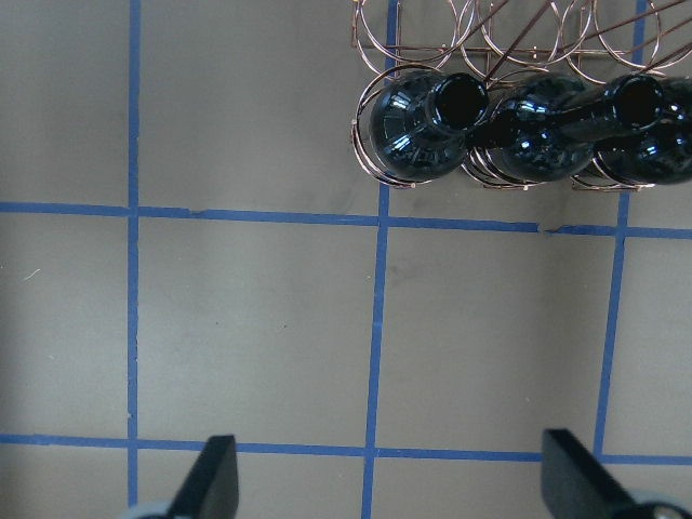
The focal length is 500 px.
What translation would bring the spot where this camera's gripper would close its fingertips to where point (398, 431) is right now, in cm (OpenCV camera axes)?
(3.7, 12.3, 36.0)

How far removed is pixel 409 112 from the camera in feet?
0.978

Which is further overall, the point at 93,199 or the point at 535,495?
the point at 535,495

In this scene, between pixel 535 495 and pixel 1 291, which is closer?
pixel 1 291

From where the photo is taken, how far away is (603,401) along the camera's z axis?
0.519 meters

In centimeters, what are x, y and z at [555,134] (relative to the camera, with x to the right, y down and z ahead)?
(12.3, -7.4, 30.3)

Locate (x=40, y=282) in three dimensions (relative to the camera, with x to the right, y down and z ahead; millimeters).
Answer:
(-310, 26, 496)

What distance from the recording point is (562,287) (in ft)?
1.656

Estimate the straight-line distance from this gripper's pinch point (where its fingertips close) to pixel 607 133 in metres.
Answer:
0.198

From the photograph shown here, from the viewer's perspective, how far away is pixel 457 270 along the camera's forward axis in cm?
50.1

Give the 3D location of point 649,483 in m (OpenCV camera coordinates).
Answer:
(0.317, 0.243, 0.530)

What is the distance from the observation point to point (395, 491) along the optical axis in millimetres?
527

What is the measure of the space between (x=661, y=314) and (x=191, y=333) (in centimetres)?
47.8

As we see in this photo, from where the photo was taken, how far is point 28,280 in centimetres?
49.5

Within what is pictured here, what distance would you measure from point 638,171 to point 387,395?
12.19 inches

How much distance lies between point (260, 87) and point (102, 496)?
1.483ft

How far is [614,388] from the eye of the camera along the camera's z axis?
518mm

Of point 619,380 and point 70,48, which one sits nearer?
point 70,48

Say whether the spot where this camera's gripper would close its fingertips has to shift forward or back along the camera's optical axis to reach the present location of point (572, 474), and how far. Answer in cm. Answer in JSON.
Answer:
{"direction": "back", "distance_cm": 3.5}

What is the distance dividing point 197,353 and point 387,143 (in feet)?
1.018

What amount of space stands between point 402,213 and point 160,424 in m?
0.329

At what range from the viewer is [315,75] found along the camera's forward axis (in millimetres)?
477

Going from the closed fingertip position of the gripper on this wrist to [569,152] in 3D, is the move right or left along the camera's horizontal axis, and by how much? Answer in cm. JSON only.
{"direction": "right", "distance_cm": 12.6}

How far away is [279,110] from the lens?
48.0 centimetres

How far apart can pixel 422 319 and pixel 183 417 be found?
0.265 metres
